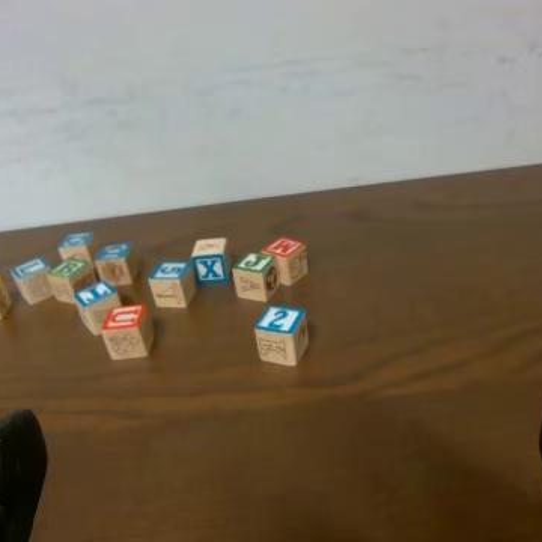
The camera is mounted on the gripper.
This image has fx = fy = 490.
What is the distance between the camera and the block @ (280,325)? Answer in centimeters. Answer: roughly 34.4 centimeters
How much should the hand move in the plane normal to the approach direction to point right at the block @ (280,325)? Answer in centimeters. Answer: left by 0.2 centimeters / down by 10.8 centimeters
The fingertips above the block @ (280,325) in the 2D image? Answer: no
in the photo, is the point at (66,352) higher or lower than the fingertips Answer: higher
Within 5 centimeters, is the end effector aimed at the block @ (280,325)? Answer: no
